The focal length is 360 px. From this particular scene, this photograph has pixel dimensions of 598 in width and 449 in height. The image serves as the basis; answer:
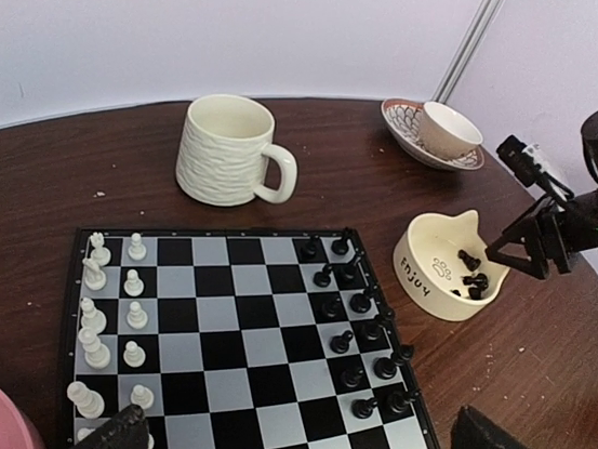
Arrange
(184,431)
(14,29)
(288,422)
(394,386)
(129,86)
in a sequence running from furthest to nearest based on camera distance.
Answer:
1. (129,86)
2. (14,29)
3. (394,386)
4. (288,422)
5. (184,431)

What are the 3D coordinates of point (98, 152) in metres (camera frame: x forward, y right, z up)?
(0.388, -0.240, 0.090)

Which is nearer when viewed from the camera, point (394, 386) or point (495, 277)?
point (394, 386)

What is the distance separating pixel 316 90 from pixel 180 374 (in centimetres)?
57.1

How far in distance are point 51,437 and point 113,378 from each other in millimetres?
68

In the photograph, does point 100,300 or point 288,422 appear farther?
point 100,300

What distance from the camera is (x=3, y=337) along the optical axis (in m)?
0.216

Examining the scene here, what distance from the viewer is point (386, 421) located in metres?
0.249

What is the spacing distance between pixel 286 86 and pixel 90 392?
572 mm

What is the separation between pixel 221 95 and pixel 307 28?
27.7 centimetres

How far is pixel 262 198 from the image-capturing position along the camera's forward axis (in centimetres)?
38.7

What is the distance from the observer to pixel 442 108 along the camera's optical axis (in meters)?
0.596

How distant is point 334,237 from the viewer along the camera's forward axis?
0.374m

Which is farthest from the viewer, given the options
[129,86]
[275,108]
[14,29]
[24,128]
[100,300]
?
[275,108]

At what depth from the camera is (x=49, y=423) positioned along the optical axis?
0.188m

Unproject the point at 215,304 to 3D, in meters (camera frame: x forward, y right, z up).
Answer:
(0.282, -0.067, -0.064)

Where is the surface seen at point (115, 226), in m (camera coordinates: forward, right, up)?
(0.324, -0.179, -0.001)

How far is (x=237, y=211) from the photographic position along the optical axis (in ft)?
1.257

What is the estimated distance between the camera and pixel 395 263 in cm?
38.5

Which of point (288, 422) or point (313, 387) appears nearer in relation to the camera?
point (288, 422)

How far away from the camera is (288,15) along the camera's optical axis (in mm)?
517

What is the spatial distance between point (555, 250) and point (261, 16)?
0.502 metres

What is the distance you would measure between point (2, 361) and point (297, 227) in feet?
1.026
